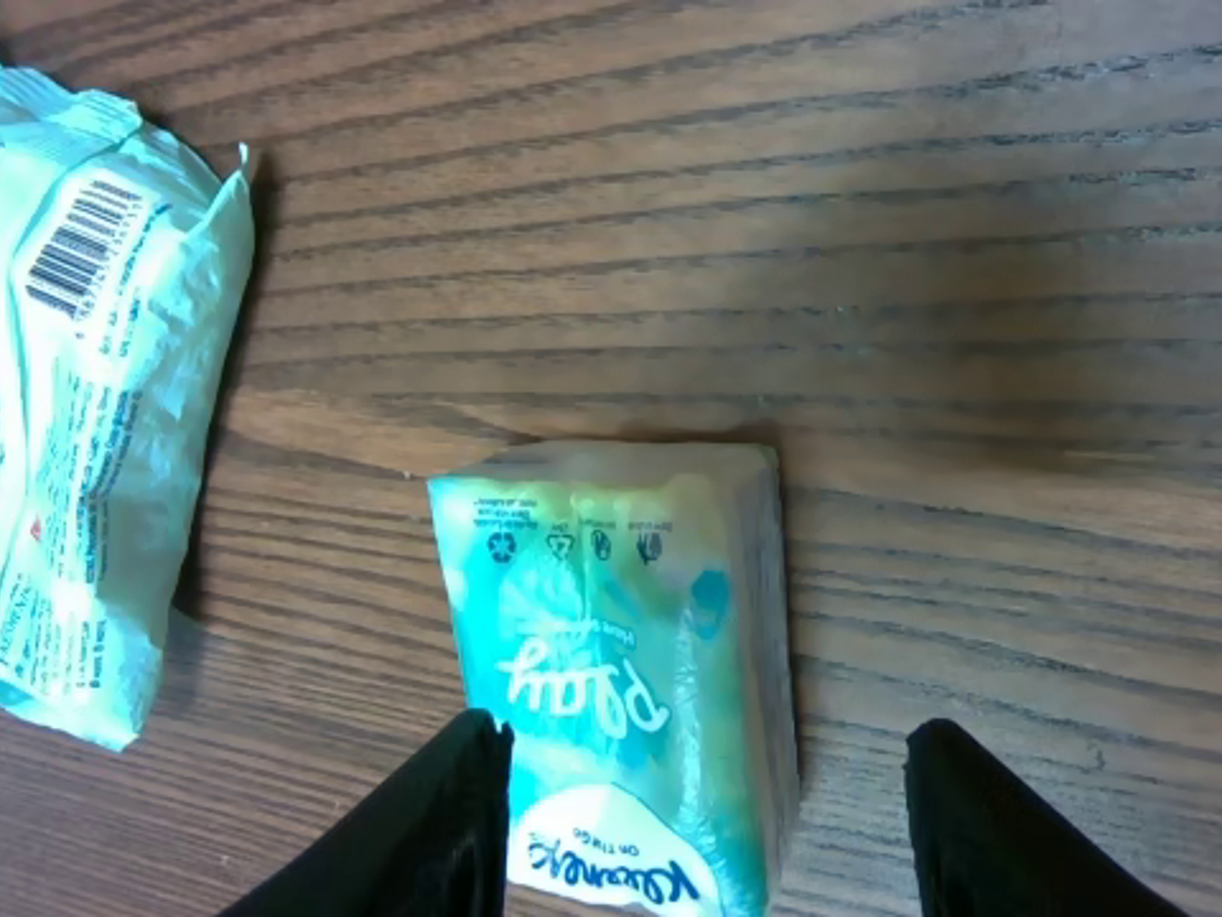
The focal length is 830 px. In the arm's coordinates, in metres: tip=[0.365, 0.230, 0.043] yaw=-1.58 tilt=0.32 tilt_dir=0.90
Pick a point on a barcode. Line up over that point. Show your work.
Barcode: pixel (67, 271)
Spot straight below the gripper: (793, 619)
Error right in the image ≈ -0.123 m
Error up in the image ≈ 0.054 m
Image right, in the arm's axes = (cos(yaw), sin(yaw)) = (cos(-1.58), sin(-1.58)) = (-0.009, -1.000)
Image up, in the arm's axes = (-sin(yaw), cos(yaw)) = (1.000, -0.009)
Move = error right × image right + error up × image up = -0.123 × (-0.009, -1.000) + 0.054 × (1.000, -0.009) = (0.055, 0.123) m
New position = tip + move = (0.365, 0.230) + (0.055, 0.123) = (0.420, 0.353) m
Length of the move = √(0.055² + 0.123²) = 0.135 m
Already lined up (within 0.02 m)? 0.135 ≥ 0.02, so no
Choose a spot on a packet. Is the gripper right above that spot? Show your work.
Packet: pixel (85, 225)
Spot straight below the gripper: (793, 619)
Error right in the image ≈ -0.122 m
Error up in the image ≈ 0.062 m
Image right, in the arm's axes = (cos(yaw), sin(yaw)) = (cos(-1.58), sin(-1.58)) = (-0.009, -1.000)
Image up, in the arm's axes = (-sin(yaw), cos(yaw)) = (1.000, -0.009)
Move = error right × image right + error up × image up = -0.122 × (-0.009, -1.000) + 0.062 × (1.000, -0.009) = (0.063, 0.121) m
New position = tip + move = (0.365, 0.230) + (0.063, 0.121) = (0.428, 0.351) m
Length of the move = √(0.063² + 0.121²) = 0.136 m
Lined up (within 0.02 m)? 0.136 ≥ 0.02, so no
